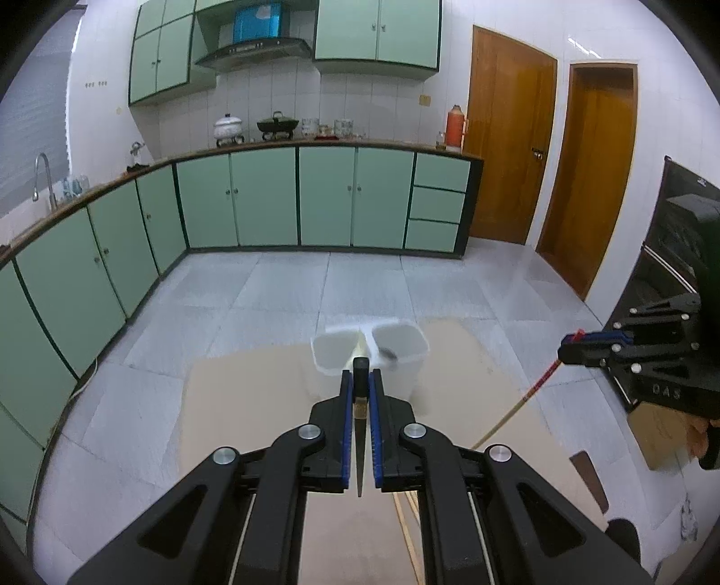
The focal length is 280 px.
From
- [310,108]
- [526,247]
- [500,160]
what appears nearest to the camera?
[310,108]

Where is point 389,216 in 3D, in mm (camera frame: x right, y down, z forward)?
(195, -589, 1747)

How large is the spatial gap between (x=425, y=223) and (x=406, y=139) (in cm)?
76.6

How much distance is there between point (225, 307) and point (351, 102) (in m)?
1.73

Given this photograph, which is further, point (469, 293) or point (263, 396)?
point (469, 293)

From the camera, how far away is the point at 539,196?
2073 millimetres

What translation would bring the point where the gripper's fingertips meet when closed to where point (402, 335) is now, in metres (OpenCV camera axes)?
(0.061, 0.008, 0.261)

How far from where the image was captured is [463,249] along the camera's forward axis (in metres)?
1.89

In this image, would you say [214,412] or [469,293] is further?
[469,293]

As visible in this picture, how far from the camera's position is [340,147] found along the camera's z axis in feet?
4.80

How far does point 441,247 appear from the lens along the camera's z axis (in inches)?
74.14

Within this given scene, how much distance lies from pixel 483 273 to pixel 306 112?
1.81 meters

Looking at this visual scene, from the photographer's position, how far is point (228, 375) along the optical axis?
42.8 centimetres

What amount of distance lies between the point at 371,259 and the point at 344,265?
0.20 m

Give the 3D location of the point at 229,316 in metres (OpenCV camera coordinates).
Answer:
(-0.676, 0.052, 1.317)

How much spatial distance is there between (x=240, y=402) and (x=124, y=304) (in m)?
1.34

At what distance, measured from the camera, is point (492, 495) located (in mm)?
54

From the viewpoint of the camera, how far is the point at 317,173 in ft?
5.14

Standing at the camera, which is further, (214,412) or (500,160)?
(500,160)

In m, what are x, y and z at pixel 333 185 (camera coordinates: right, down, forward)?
(-0.165, -0.758, 1.615)

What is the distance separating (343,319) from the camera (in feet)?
4.44

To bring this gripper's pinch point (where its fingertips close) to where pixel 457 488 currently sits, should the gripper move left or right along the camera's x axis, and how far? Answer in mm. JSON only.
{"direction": "right", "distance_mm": 24}

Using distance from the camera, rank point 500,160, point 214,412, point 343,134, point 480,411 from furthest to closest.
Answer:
point 500,160, point 343,134, point 480,411, point 214,412

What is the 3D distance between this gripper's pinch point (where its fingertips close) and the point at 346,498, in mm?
263

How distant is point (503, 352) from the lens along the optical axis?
1.21m

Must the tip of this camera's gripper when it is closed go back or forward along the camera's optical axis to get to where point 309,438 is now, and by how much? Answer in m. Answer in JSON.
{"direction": "back", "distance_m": 0.056}

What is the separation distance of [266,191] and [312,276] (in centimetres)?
65.4
